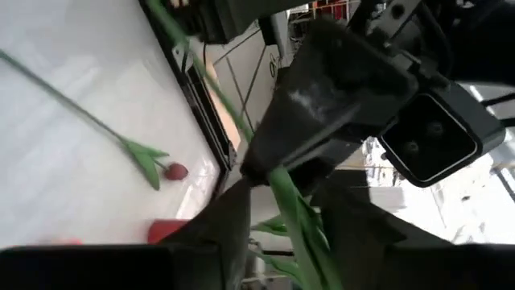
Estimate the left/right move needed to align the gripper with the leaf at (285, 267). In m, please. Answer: 0.026 metres to the right
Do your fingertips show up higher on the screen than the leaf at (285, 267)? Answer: yes
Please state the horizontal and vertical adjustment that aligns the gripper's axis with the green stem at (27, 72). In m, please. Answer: 0.257 metres to the left; 0.033 metres up
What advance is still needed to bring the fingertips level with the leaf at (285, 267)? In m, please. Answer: approx. 0.199 metres
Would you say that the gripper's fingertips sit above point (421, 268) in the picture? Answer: yes
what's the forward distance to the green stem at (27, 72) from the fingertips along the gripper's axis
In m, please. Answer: approx. 0.187 metres
